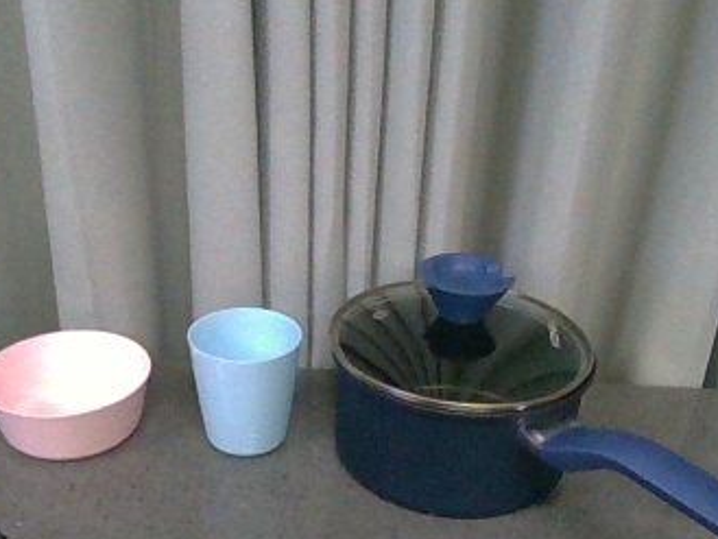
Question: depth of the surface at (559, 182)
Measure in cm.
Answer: 63.6

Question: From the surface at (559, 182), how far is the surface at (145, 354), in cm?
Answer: 31.9

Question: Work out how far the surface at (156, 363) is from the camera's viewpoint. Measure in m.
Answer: 0.691

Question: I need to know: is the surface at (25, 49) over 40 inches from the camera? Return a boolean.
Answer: false

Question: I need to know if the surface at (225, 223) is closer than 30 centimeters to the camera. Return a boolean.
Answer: false

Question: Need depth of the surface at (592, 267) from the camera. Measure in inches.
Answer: 27.1

